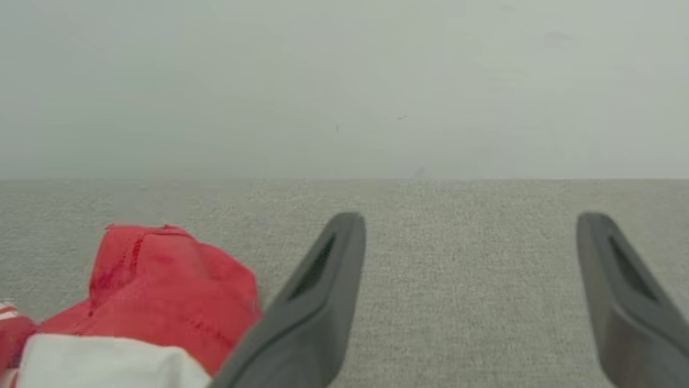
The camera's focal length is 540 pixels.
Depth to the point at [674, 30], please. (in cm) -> 48.3 cm
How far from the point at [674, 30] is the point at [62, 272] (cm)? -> 54.5 cm
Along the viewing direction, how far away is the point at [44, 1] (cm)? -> 58.8 cm
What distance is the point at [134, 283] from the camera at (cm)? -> 23.9 cm
